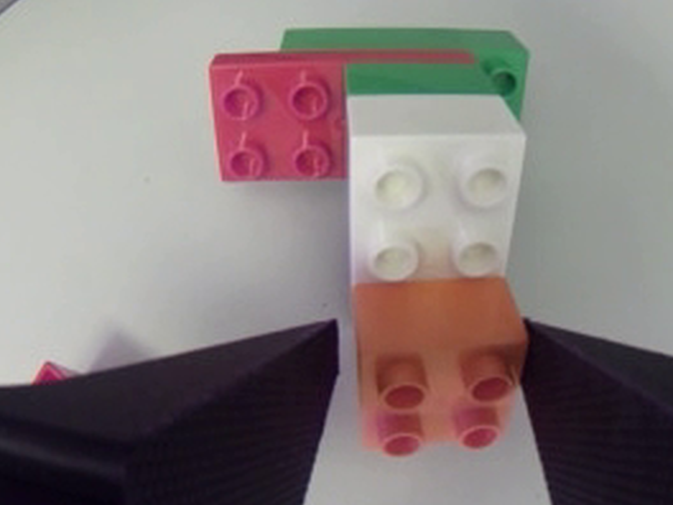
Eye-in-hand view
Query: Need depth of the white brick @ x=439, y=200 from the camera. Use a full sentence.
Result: Measured from the camera, the white brick @ x=439, y=200 is 12.7 cm away.
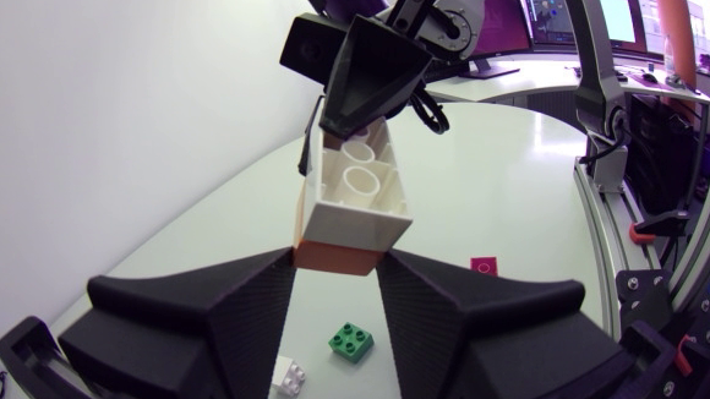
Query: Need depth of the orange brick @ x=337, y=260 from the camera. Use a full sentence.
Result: Measured from the camera, the orange brick @ x=337, y=260 is 10.1 cm away.
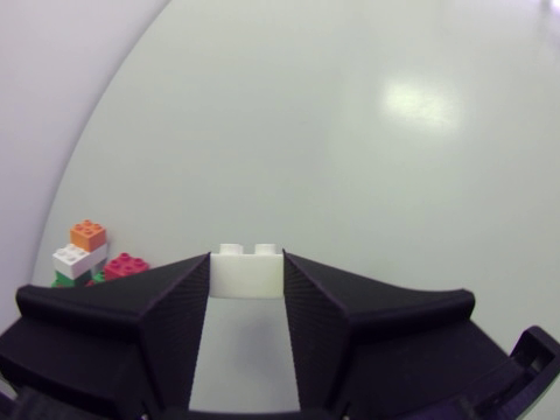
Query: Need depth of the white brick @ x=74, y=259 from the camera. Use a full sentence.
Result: Measured from the camera, the white brick @ x=74, y=259 is 20.4 cm away.
